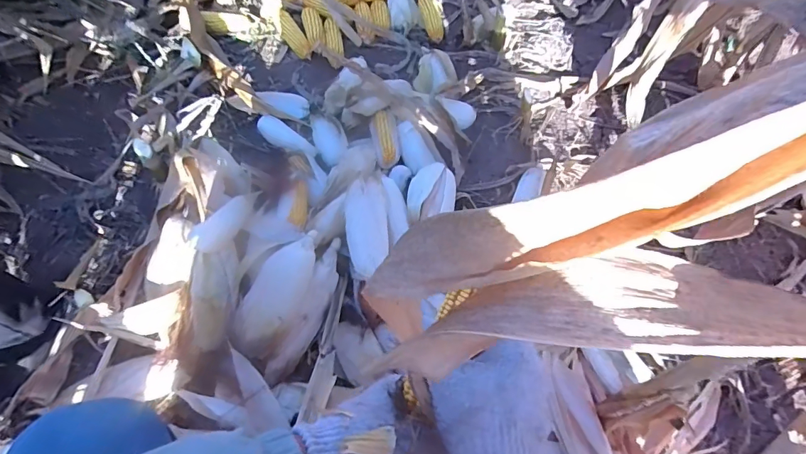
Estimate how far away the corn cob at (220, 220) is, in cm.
80.8
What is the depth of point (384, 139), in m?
0.996
